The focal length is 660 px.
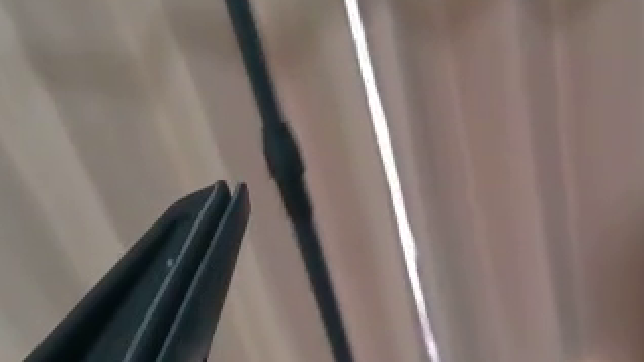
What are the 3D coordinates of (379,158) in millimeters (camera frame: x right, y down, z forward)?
(81, -30, 896)

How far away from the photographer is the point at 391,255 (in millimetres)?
963

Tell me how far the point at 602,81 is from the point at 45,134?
72.6 centimetres

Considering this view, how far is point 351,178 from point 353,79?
0.460 feet

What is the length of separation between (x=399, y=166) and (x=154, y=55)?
0.336m

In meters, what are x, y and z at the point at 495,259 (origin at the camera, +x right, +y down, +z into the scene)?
(0.267, 0.121, 0.979)

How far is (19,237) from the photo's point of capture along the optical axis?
947mm

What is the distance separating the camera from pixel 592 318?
1054 mm

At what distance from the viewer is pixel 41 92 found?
862 mm

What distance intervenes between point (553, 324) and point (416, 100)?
0.472m

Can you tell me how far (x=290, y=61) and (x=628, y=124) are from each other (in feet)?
1.566

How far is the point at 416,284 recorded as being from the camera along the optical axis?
99.0 centimetres

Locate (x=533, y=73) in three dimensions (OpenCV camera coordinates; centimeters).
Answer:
(28.2, -14.4, 85.3)

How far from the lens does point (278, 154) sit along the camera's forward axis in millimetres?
628

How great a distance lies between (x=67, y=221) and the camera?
940mm

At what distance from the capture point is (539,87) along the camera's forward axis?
0.861 metres

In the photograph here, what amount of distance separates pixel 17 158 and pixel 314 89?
0.385 m

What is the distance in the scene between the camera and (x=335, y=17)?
2.672 ft
